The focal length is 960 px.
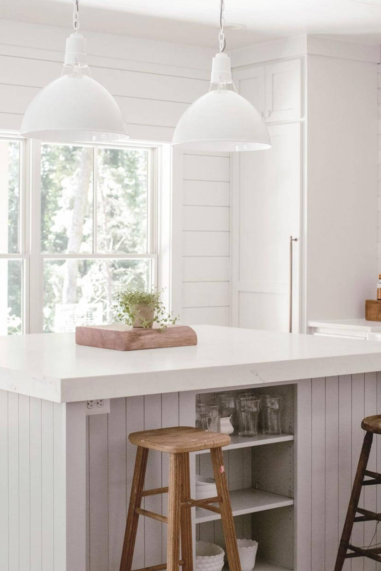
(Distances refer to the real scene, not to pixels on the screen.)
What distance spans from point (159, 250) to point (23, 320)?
1.09 metres

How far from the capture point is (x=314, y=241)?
6044 mm

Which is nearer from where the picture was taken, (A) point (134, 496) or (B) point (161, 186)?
(A) point (134, 496)

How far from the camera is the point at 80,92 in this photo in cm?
352

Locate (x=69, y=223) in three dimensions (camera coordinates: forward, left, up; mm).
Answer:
(5990, 761, 388)

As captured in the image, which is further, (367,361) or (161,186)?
(161,186)

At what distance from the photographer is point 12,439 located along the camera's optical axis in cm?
324

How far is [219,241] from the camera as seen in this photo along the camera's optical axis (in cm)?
658

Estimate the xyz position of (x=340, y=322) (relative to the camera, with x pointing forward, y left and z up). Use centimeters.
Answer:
(600, -93, -23)

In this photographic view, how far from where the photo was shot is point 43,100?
11.6ft

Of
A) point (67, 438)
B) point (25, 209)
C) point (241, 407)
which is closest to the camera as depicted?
point (67, 438)

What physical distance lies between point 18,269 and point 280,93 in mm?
2010

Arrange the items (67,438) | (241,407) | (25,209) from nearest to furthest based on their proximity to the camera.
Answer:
(67,438) → (241,407) → (25,209)

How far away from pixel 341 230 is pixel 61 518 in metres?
3.63

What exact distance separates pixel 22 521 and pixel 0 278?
2725mm

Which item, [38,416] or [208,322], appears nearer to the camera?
[38,416]

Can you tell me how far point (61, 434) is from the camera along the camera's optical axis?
2.95 meters

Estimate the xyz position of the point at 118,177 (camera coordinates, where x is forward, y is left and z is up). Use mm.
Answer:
(6245, 474, 708)

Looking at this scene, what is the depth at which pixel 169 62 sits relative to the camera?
20.5ft

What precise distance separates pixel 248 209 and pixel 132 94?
110 centimetres

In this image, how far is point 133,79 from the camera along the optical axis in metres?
6.08

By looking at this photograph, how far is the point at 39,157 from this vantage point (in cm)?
581

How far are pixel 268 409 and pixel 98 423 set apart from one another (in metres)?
0.80
